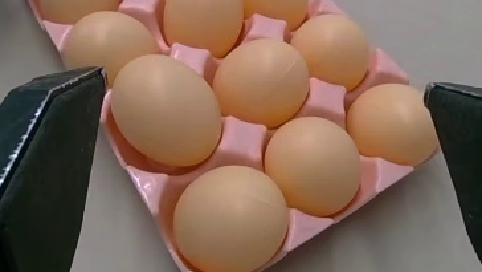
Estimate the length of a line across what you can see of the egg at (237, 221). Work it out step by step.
Actual span ≈ 4.2 cm
Opposite edges: (172, 221), (288, 221)
Span in the image = 288 − 172 = 116 px
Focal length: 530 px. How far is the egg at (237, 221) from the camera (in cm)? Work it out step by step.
Distance from the camera = focal length × actual span / span in the image = 530 × 4.2 / 116 = 19.2 cm
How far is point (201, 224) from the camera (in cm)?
18.5
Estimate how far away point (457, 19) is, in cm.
33.3
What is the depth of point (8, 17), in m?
0.30
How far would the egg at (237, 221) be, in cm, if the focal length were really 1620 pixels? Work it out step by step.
Distance from the camera = focal length × actual span / span in the image = 1620 × 4.2 / 116 = 58.7 cm
